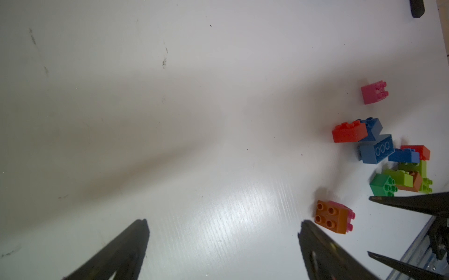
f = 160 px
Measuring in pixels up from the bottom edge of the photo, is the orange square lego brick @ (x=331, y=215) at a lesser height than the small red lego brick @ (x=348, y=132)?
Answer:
yes
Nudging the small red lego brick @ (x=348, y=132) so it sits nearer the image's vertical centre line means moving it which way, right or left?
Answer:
left
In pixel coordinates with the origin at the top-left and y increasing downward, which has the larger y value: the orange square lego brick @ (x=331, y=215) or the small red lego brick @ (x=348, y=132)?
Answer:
the orange square lego brick
